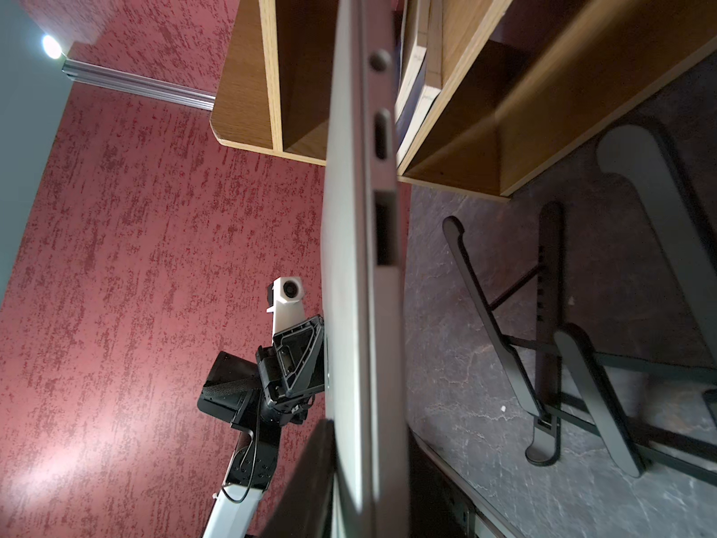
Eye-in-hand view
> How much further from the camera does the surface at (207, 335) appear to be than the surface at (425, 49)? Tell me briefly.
That's about 49.2 cm.
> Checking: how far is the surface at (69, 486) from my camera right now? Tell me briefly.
Close to 66.1 cm.
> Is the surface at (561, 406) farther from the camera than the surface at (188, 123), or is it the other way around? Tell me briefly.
I think the surface at (188, 123).
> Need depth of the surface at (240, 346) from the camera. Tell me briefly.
About 77.1 cm.
